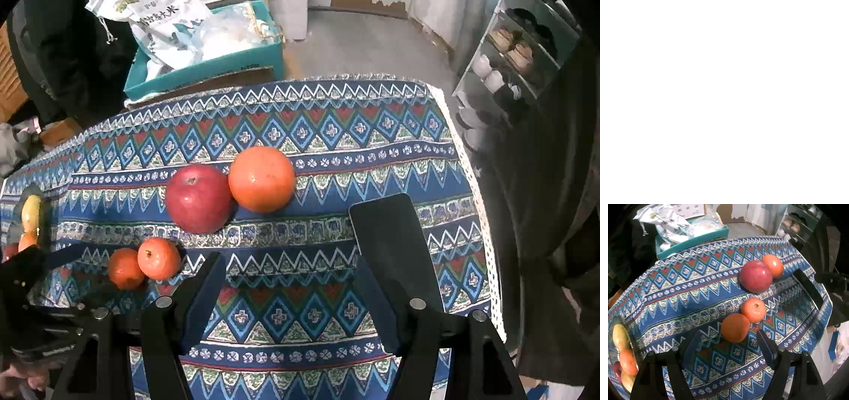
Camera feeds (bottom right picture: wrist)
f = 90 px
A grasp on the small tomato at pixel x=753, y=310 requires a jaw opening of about 1.7 in.
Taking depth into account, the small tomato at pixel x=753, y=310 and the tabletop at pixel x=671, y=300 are 6.3 in apart.
